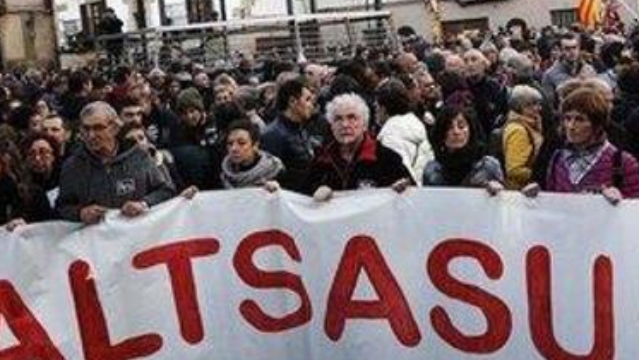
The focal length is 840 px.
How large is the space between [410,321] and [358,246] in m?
0.41

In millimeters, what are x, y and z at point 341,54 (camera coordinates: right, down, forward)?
(422, -2316, 15414)

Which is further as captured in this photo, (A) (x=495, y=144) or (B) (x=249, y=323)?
(A) (x=495, y=144)

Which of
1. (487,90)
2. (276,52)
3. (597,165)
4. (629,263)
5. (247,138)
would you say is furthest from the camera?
(276,52)

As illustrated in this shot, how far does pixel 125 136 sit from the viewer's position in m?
5.25

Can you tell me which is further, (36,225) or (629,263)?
(36,225)

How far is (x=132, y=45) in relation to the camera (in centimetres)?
1563

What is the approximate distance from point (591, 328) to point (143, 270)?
81.9 inches

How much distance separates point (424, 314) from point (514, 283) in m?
0.48

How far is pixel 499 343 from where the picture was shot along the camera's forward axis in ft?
11.6

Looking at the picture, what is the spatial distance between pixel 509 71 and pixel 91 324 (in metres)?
5.62

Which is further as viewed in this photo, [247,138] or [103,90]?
[103,90]

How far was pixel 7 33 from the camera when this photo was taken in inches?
1453

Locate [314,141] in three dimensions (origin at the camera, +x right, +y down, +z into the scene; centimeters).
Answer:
(-3, -25, 550)

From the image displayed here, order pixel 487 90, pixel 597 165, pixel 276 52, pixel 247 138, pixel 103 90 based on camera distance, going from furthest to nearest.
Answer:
pixel 276 52
pixel 103 90
pixel 487 90
pixel 247 138
pixel 597 165

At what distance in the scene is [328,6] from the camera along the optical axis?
3738 cm

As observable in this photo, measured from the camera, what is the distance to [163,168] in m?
4.95

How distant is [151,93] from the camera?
29.6 feet

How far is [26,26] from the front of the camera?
37764 mm

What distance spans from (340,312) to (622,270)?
1.42 m

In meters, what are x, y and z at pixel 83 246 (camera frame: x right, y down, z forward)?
(-1.10, 0.31, 4.01)

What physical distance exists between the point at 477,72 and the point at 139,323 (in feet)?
14.9

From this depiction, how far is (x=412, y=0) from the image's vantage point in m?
34.4
